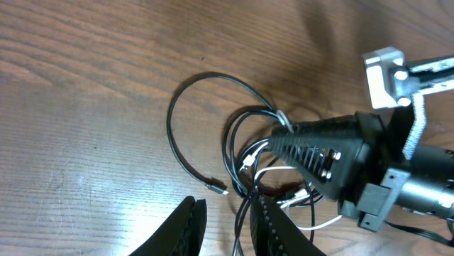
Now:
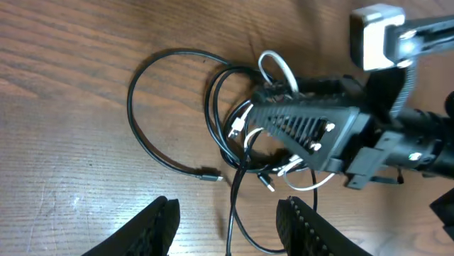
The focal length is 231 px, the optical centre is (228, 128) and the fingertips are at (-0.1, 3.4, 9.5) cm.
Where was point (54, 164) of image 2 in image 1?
[63, 145]
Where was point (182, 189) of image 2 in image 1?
[177, 176]
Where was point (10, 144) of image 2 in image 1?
[27, 125]
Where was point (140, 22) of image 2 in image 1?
[144, 21]
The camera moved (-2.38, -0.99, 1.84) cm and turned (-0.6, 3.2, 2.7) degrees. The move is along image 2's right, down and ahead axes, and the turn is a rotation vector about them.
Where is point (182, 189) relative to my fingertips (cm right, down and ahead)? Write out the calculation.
Match in image 1: (177, 176)
Lens distortion: small
Corrected for the turn = (177, 176) rotated by (0.6, -3.2, -2.7) degrees = (166, 177)
Parallax in x = 166 - 182 = -16 px
Pixels from centre = 166 - 228 = -62 px
Depth = (focal length * move right - pixels from centre * move ahead) / parallax = (231 * (-2.38) - (-62) * 1.84) / (-16) = (-549.78 - (-114.08)) / (-16) = -435.7 / (-16) = 27.2 cm
Right of the camera = (x - centre x) * depth / focal length = (182 - 228) * 27.2 / 231 = -5.4 cm
Down from the camera = (y - centre y) * depth / focal length = (189 - 128) * 27.2 / 231 = 7.2 cm
Offset = (right, down, depth) - fingertips = (-5.4, 7.2, 27.2) - (-0.1, 3.4, 9.5) = (-5.3, 3.8, 17.7) cm
If I closed now, would that point be between the fingertips? no
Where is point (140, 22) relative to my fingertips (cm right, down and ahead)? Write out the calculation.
Match in image 1: (144, 21)
Lens distortion: small, but the point shifts too little to triangulate reliably
Depth by eye: about 23.0 cm
Right of the camera = (x - centre x) * depth / focal length = (140 - 228) * 23.0 / 231 = -8.8 cm
Down from the camera = (y - centre y) * depth / focal length = (22 - 128) * 23.0 / 231 = -10.6 cm
Offset = (right, down, depth) - fingertips = (-8.8, -10.6, 23.0) - (-0.1, 3.4, 9.5) = (-8.7, -14.0, 13.5) cm
If I closed now, would that point be between the fingertips? no
